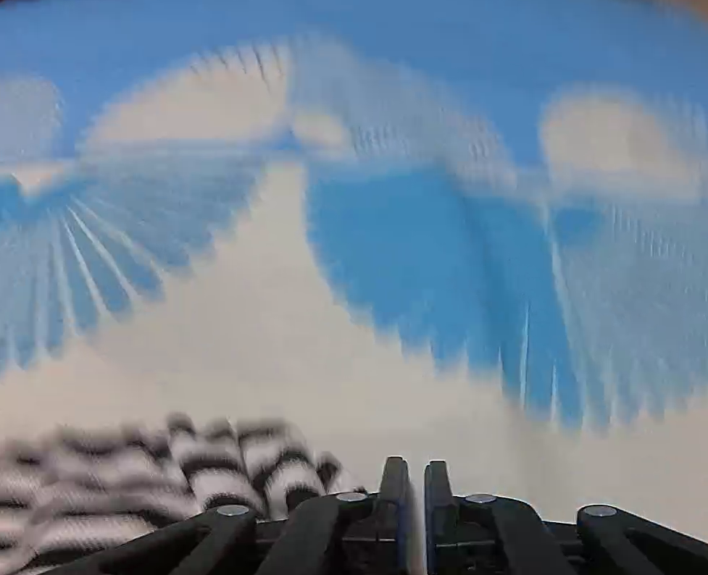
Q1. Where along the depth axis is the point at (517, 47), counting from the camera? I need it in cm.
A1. 43.3 cm from the camera.

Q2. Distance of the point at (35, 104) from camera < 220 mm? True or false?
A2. false

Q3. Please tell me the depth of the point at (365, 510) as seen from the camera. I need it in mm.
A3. Estimated at 96 mm.

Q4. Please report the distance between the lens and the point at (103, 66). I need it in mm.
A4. I'd estimate 375 mm.

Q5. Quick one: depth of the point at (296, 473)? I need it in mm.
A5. It's about 159 mm away.

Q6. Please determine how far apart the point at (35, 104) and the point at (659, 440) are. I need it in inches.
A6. approx 17.1 in

